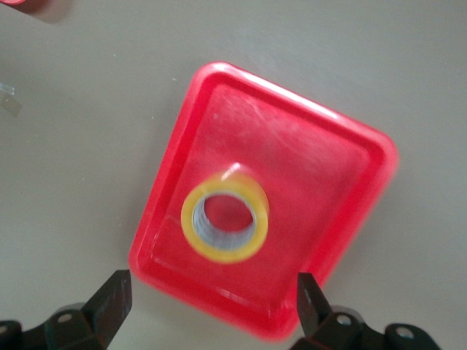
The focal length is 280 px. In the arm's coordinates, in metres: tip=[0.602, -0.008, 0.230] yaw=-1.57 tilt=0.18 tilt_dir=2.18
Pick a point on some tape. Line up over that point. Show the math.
Tape: pixel (225, 216)
Spot straight below the gripper: (247, 191)
Gap right in the picture ≈ -0.038 m
Gap up in the picture ≈ -0.051 m
Picture right, in the arm's axes = (cos(yaw), sin(yaw)) = (cos(-1.57), sin(-1.57)) = (0.001, -1.000)
Picture up, in the arm's axes = (-sin(yaw), cos(yaw)) = (1.000, 0.001)
Move = gap right × picture right + gap up × picture up = -0.038 × (0.001, -1.000) + (-0.051) × (1.000, 0.001) = (-0.051, 0.038) m
Goal = tip + move = (0.602, -0.008) + (-0.051, 0.038) = (0.551, 0.030) m
Distance to move = √((-0.051)² + 0.038²) = 0.064 m
Lined up already (within 0.02 m)? 0.064 ≥ 0.02, so no
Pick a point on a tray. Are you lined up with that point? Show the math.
Tray: pixel (306, 153)
Spot straight below the gripper: (247, 191)
Gap right in the picture ≈ 0.074 m
Gap up in the picture ≈ 0.041 m
Picture right, in the arm's axes = (cos(yaw), sin(yaw)) = (cos(-1.57), sin(-1.57)) = (0.001, -1.000)
Picture up, in the arm's axes = (-sin(yaw), cos(yaw)) = (1.000, 0.001)
Move = gap right × picture right + gap up × picture up = 0.074 × (0.001, -1.000) + 0.041 × (1.000, 0.001) = (0.041, -0.074) m
Goal = tip + move = (0.602, -0.008) + (0.041, -0.074) = (0.643, -0.082) m
Distance to move = √(0.041² + (-0.074)²) = 0.085 m
Lined up (within 0.02 m)? 0.085 ≥ 0.02, so no
